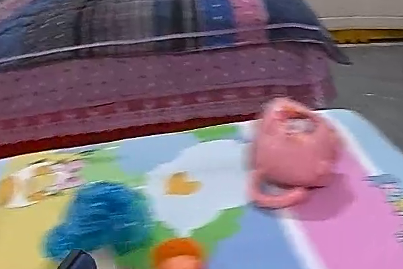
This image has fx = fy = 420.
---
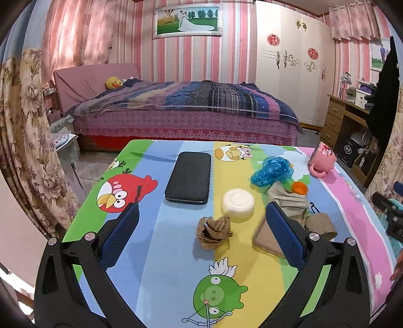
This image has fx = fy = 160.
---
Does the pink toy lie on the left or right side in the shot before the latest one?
right
